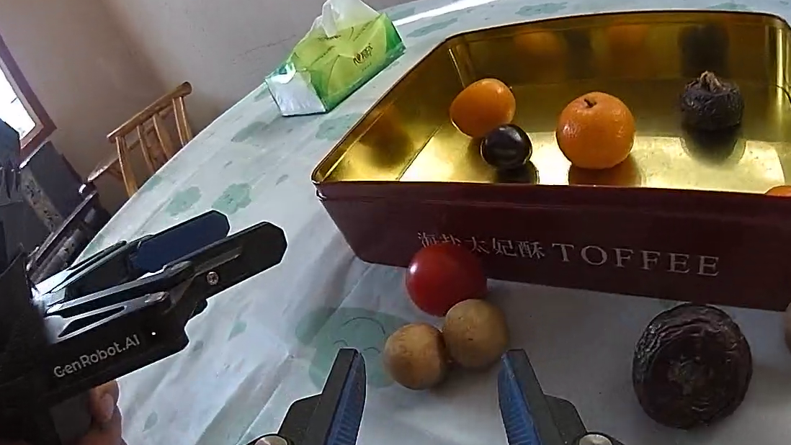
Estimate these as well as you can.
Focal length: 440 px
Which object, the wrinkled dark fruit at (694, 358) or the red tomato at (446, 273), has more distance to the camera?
red tomato
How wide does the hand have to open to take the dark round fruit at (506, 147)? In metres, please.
0.025
